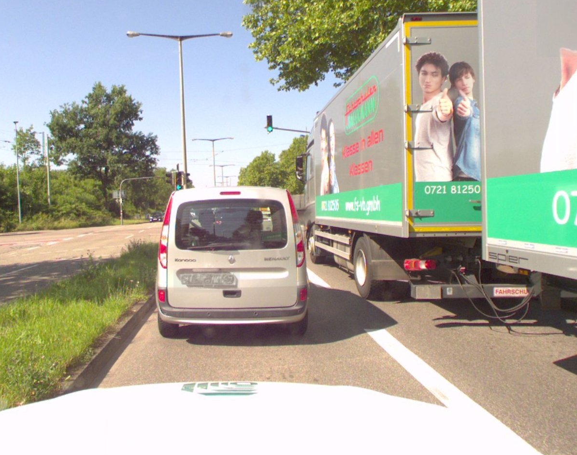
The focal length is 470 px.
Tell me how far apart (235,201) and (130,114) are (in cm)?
7080

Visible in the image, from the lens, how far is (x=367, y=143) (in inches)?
290

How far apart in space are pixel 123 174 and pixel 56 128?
487 inches

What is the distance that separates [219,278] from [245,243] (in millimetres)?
510

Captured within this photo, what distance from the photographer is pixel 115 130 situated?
68797 mm

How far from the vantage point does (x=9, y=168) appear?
5506 centimetres

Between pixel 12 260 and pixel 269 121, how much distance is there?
43.8 feet

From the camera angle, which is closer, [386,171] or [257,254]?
[257,254]

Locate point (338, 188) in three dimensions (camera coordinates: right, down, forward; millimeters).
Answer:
(898, -754, 9314)

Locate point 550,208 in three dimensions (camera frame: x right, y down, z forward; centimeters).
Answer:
(278, -22, 563)

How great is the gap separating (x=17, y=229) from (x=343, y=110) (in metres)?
39.9

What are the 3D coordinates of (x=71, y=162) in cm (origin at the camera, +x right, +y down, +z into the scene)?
(-3018, -893, 6074)

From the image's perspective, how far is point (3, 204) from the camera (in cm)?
4086

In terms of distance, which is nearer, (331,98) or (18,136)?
(331,98)

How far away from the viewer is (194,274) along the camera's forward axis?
5.04 m

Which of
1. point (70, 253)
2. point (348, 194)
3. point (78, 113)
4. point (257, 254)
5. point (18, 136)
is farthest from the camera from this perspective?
point (78, 113)

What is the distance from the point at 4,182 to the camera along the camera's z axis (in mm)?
41248

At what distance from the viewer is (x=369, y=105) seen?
7.22 m

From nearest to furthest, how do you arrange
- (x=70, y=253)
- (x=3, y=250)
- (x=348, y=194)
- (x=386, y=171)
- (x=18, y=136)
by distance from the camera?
1. (x=386, y=171)
2. (x=348, y=194)
3. (x=70, y=253)
4. (x=3, y=250)
5. (x=18, y=136)

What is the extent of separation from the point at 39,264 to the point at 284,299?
11.8 m

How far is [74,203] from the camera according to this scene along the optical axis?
4795 cm

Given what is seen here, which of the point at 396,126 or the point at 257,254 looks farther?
the point at 396,126

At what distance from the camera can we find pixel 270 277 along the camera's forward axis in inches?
202
